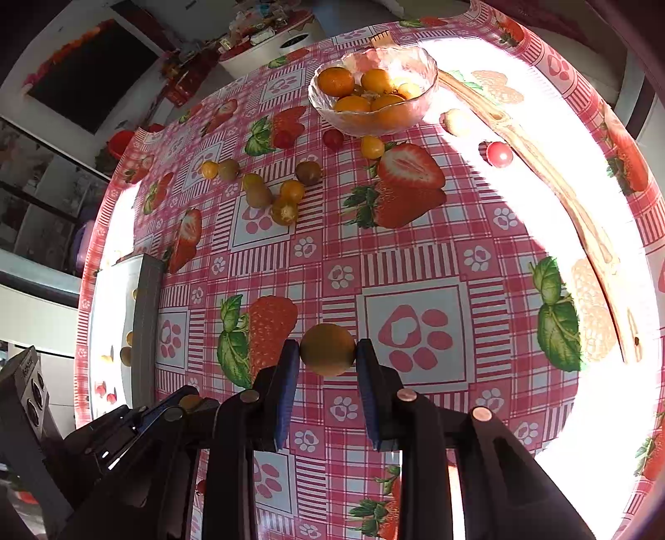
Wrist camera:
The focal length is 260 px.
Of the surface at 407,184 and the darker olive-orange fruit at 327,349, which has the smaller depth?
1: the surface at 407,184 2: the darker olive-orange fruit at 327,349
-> 2: the darker olive-orange fruit at 327,349
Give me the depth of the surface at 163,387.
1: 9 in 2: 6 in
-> 1: 9 in
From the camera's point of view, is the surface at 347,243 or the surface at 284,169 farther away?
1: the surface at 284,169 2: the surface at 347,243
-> 1: the surface at 284,169
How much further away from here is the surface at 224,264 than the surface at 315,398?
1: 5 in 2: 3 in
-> 2: 3 in
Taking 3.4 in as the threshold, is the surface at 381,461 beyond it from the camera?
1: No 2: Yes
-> 2: Yes
